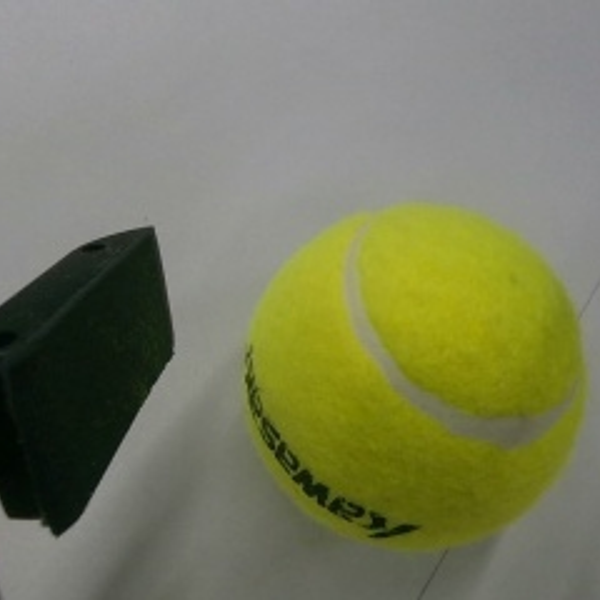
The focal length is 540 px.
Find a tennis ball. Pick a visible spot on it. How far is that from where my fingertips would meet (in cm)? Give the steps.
Where the fingertips would meet: at (403, 276), depth ≈ 10.8 cm
Tennis ball: at (413, 381), depth ≈ 7.9 cm
Forward = object depth − fingertip depth = 7.9 − 10.8 = -2.9 cm
Right of the fingertips ≈ 0.0 cm
Down from the fingertips ≈ 1.6 cm
Total distance = √(forward² + right² + down²) = √((-2.9)² + 0.0² + 1.6²) = 3.3 cm
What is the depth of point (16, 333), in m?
0.062
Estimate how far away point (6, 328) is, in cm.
6.3
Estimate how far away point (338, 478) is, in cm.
8.4
